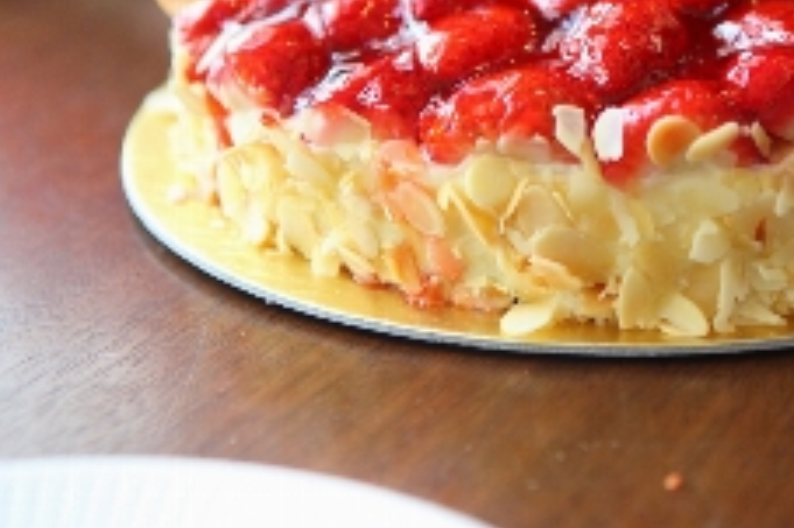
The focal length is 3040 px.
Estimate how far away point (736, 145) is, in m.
0.599
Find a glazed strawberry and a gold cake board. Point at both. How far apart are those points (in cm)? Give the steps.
Glazed strawberry: pixel (501, 113), depth ≈ 60.5 cm
Gold cake board: pixel (480, 326), depth ≈ 60.9 cm
Difference in the image plane ≈ 4.3 cm
Depth difference = 60.9 − 60.5 = 0.4 cm
Straight-line distance = √(difference in the image plane² + depth difference²) = √(4.3² + 0.4²) = 4.3 cm
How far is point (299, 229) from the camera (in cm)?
63.3
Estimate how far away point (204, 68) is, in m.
0.644
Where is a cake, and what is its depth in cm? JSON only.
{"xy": [673, 71], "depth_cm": 62.6}
